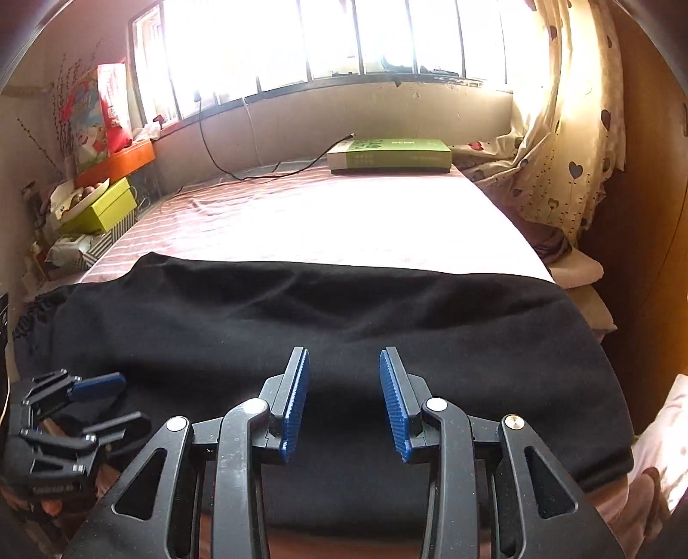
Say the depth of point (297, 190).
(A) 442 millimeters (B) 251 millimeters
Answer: (A)
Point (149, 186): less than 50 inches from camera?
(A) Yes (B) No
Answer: (A)
